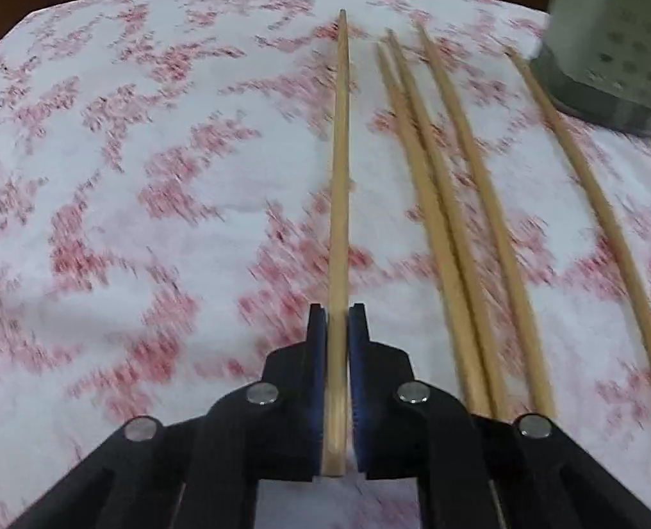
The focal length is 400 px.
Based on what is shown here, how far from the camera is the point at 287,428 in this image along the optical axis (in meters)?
0.073

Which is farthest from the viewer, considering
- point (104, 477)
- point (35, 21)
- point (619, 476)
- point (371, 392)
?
point (35, 21)

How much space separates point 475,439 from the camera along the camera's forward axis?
6.3cm

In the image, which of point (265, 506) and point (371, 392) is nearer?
point (371, 392)

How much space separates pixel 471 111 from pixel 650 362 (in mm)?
155

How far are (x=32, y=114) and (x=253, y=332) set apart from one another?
0.208 m

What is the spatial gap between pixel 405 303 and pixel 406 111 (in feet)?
0.340

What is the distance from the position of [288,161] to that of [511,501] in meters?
0.151

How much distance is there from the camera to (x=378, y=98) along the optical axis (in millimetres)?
190

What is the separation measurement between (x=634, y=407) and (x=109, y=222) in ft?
0.755

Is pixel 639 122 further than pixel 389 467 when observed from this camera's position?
Yes

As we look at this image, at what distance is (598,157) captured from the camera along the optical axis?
0.176 metres

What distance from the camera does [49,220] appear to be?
150 mm

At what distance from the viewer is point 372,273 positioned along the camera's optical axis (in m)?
0.143

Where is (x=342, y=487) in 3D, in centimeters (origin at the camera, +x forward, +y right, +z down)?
(10.7, 0.5, 6.9)

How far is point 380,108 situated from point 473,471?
6.79 inches

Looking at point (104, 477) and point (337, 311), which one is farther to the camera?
point (337, 311)

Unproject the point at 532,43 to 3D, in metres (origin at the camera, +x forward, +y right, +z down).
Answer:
(0.231, 0.156, -0.162)

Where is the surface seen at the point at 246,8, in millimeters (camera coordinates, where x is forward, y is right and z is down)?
(241, -60, -186)

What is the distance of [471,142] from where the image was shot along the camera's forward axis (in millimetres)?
173

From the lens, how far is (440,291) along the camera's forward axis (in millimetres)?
139

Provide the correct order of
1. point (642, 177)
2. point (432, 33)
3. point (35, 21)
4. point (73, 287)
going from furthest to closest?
point (35, 21), point (432, 33), point (642, 177), point (73, 287)

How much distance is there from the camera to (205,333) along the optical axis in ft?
0.428
